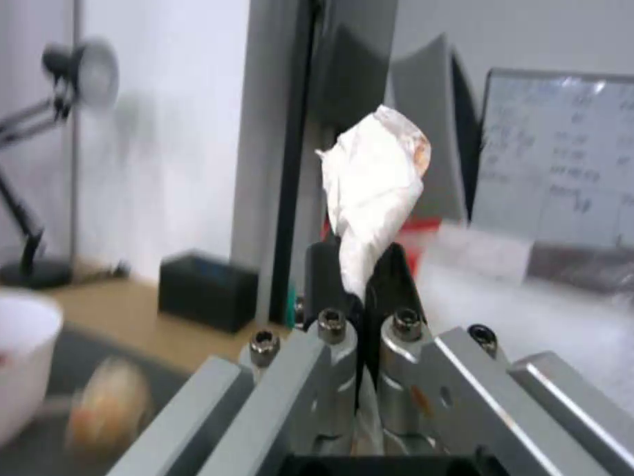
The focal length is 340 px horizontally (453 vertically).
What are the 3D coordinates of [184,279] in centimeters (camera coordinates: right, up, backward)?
(-29.7, -6.9, -76.2)

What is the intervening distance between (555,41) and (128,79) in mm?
2602

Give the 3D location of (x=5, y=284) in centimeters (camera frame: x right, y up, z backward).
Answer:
(-71.6, -7.9, -77.7)

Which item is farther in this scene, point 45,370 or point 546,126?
point 546,126

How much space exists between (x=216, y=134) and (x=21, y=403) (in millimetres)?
555

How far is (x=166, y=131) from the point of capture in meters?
0.89

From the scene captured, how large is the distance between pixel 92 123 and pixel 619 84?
2.96m

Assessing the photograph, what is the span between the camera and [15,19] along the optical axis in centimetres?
94.9

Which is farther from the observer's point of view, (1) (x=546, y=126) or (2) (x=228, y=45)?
(1) (x=546, y=126)

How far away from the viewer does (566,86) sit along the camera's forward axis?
229.9 centimetres

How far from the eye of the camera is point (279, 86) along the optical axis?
3.110 feet

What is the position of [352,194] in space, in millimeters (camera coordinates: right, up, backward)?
(13, 12, -126)

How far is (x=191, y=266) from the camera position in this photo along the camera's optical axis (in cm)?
80.0

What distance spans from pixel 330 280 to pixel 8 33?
1303 mm

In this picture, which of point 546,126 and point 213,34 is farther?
point 546,126

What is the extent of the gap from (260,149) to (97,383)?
579 mm

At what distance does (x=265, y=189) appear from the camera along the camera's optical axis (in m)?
0.97

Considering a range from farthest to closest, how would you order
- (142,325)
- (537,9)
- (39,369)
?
(537,9) > (142,325) > (39,369)

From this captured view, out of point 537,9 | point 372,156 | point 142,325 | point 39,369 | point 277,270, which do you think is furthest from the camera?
point 537,9

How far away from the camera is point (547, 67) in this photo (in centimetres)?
229.6

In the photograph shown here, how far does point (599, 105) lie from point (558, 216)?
597 mm

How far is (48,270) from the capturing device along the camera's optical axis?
2.701 ft

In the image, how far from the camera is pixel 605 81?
2.23 m
